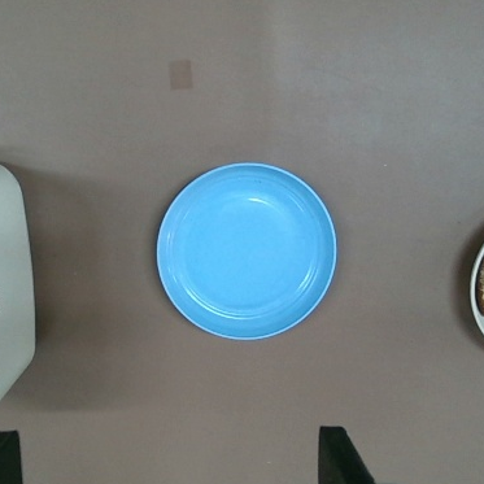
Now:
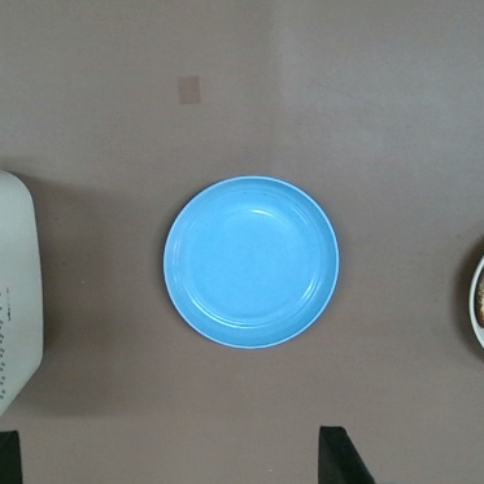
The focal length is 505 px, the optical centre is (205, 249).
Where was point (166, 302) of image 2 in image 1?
[161, 294]
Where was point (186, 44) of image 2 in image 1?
[177, 27]
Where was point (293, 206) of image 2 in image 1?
[290, 194]
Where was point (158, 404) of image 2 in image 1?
[154, 397]
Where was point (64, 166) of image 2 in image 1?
[53, 155]
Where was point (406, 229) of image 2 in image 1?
[406, 215]
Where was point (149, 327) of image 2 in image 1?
[144, 319]
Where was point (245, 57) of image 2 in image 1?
[239, 40]
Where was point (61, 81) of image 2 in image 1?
[49, 67]
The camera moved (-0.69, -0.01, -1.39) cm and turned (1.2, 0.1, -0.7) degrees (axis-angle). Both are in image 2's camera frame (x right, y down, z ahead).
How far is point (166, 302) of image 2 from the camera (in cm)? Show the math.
In image 1: (161, 294)
Lens distortion: small
With the camera's turn undone = (161, 294) rotated by (-1.2, -0.1, 0.7) degrees = (159, 304)
Disparity in x = 159 - 166 = -7 px, too small to triangulate
Depth: about 59.6 cm
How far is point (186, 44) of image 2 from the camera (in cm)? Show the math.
In image 1: (177, 27)
Lens distortion: small
With the camera's turn undone = (177, 27) rotated by (-1.2, -0.1, 0.7) degrees = (179, 39)
Disparity in x = 179 - 186 = -7 px, too small to triangulate
Depth: about 55.2 cm
